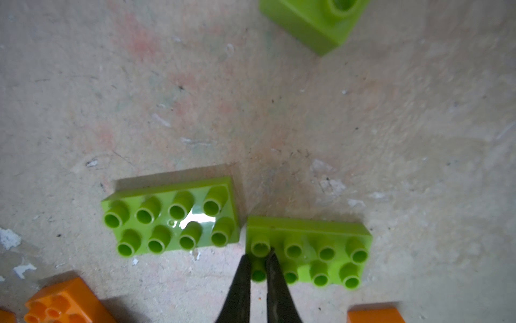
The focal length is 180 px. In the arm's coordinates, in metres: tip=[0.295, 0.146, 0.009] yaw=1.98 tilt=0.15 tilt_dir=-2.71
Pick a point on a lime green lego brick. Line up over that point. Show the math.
Lime green lego brick: at (321, 250)
Going straight down, the gripper lands at: (257, 264)
Offset right in the picture: about 0.030 m
Offset up in the picture: about 0.012 m
Picture right, in the arm's axes = (cos(yaw), sin(yaw)) = (cos(1.98), sin(1.98)) = (-0.398, 0.917)
Picture up, in the arm's axes = (-sin(yaw), cos(yaw)) = (-0.917, -0.398)
Move = offset right * picture right + offset up * picture up = 0.030 * (-0.398, 0.917) + 0.012 * (-0.917, -0.398) = (-0.023, 0.023) m
New position = tip + move = (0.295, 0.146) + (-0.023, 0.023) = (0.272, 0.169) m
Distance to move = sqrt((-0.023)^2 + 0.023^2) = 0.033 m
Lined up already (within 0.02 m)? 0.033 >= 0.02, so no
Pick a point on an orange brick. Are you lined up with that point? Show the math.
Orange brick: at (65, 302)
Going straight down, the gripper lands at: (257, 264)
Offset right in the picture: about -0.116 m
Offset up in the picture: about -0.032 m
Picture right, in the arm's axes = (cos(yaw), sin(yaw)) = (cos(1.98), sin(1.98)) = (-0.398, 0.917)
Picture up, in the arm's axes = (-sin(yaw), cos(yaw)) = (-0.917, -0.398)
Move = offset right * picture right + offset up * picture up = -0.116 * (-0.398, 0.917) + (-0.032) * (-0.917, -0.398) = (0.076, -0.094) m
New position = tip + move = (0.295, 0.146) + (0.076, -0.094) = (0.371, 0.052) m
Distance to move = sqrt(0.076^2 + (-0.094)^2) = 0.121 m
Lined up (within 0.02 m)? 0.121 >= 0.02, so no
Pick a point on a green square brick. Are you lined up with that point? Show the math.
Green square brick: at (319, 21)
Going straight down, the gripper lands at: (257, 264)
Offset right in the picture: about 0.018 m
Offset up in the picture: about 0.099 m
Picture right, in the arm's axes = (cos(yaw), sin(yaw)) = (cos(1.98), sin(1.98)) = (-0.398, 0.917)
Picture up, in the arm's axes = (-sin(yaw), cos(yaw)) = (-0.917, -0.398)
Move = offset right * picture right + offset up * picture up = 0.018 * (-0.398, 0.917) + 0.099 * (-0.917, -0.398) = (-0.098, -0.023) m
New position = tip + move = (0.295, 0.146) + (-0.098, -0.023) = (0.197, 0.123) m
Distance to move = sqrt((-0.098)^2 + (-0.023)^2) = 0.101 m
Lined up (within 0.02 m)? 0.101 >= 0.02, so no
